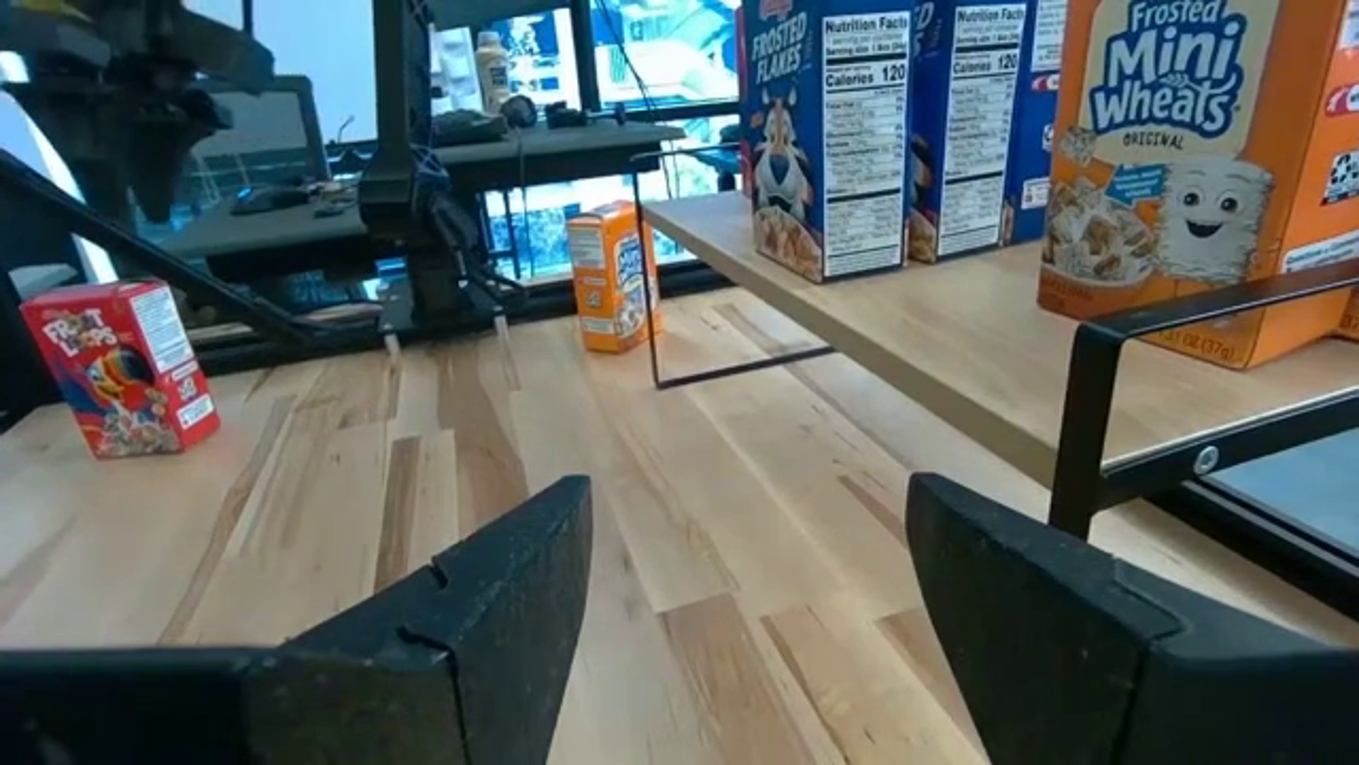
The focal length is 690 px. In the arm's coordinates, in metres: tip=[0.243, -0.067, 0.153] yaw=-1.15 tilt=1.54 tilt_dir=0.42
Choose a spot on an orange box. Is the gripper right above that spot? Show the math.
Orange box: pixel (1205, 158)
Where the gripper would land: below the picture
Error right in the picture: about 0.128 m
Error up in the picture: about 0.098 m
Picture right, in the arm's axes = (cos(yaw), sin(yaw)) = (cos(-1.15), sin(-1.15)) = (0.408, -0.913)
Picture up, in the arm's axes = (-sin(yaw), cos(yaw)) = (0.913, 0.408)
Move = error right * picture right + error up * picture up = 0.128 * (0.408, -0.913) + 0.098 * (0.913, 0.408) = (0.142, -0.077) m
Target = tip + move = (0.243, -0.067) + (0.142, -0.077) = (0.385, -0.144) m
Length of the move = sqrt(0.142^2 + (-0.077)^2) = 0.162 m
Lined up (within 0.02 m)? 0.162 >= 0.02, so no
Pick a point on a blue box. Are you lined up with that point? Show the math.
Blue box: pixel (829, 45)
Where the gripper would land: below the picture
Error right in the picture: about 0.044 m
Error up in the picture: about 0.185 m
Picture right, in the arm's axes = (cos(yaw), sin(yaw)) = (cos(-1.15), sin(-1.15)) = (0.408, -0.913)
Picture up, in the arm's axes = (-sin(yaw), cos(yaw)) = (0.913, 0.408)
Move = error right * picture right + error up * picture up = 0.044 * (0.408, -0.913) + 0.185 * (0.913, 0.408) = (0.187, 0.035) m
Target = tip + move = (0.243, -0.067) + (0.187, 0.035) = (0.430, -0.032) m
Length of the move = sqrt(0.187^2 + 0.035^2) = 0.190 m
Lined up (within 0.02 m)? 0.190 >= 0.02, so no
